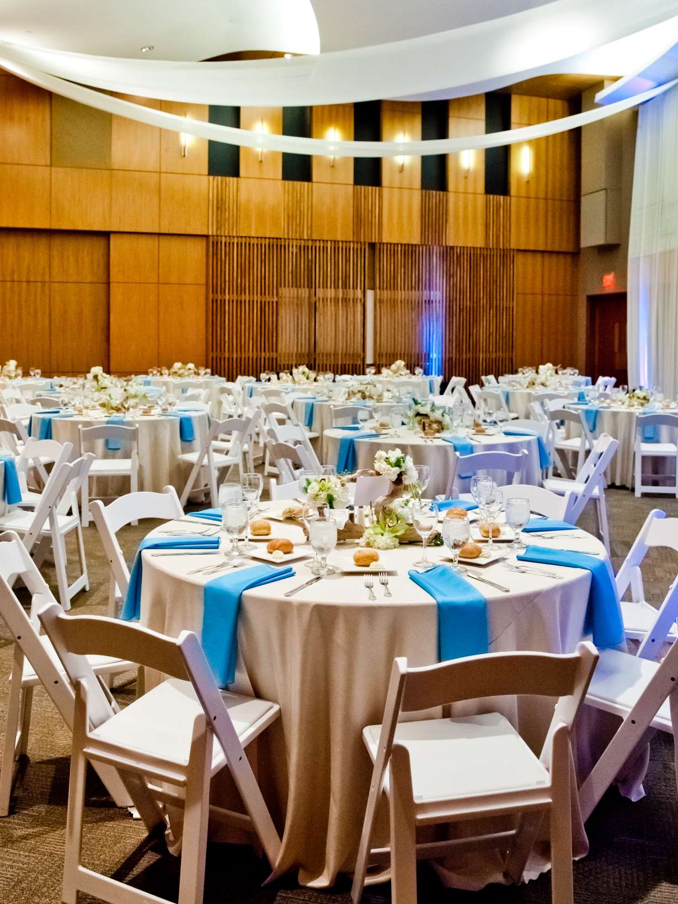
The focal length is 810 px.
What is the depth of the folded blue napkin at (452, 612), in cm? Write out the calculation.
Edge pixels: (438, 565), (471, 655)
Actual span: about 28.1 cm
Span in pixels = sqrt((471 - 438)^2 + (655 - 565)^2) = 96 px
Depth = focal length * actual span / span in pixels = 810 * 28.1 / 96 = 237.1 cm
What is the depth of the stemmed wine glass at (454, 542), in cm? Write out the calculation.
Edge pixels: (455, 517), (455, 566)
Actual span: about 16.9 cm
Span in pixels = 566 - 517 = 49 px
Depth = focal length * actual span / span in pixels = 810 * 16.9 / 49 = 279.4 cm
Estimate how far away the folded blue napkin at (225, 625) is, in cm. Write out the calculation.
Edge pixels: (290, 567), (221, 687)
Actual span: about 41.4 cm
Span in pixels = sqrt((290 - 221)^2 + (687 - 567)^2) = 138 px
Depth = focal length * actual span / span in pixels = 810 * 41.4 / 138 = 243.0 cm
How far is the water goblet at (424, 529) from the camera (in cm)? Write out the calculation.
Edge pixels: (423, 498), (429, 569)
Actual span: about 27.8 cm
Span in pixels = sqrt((429 - 423)^2 + (569 - 498)^2) = 71 px
Depth = focal length * actual span / span in pixels = 810 * 27.8 / 71 = 317.2 cm
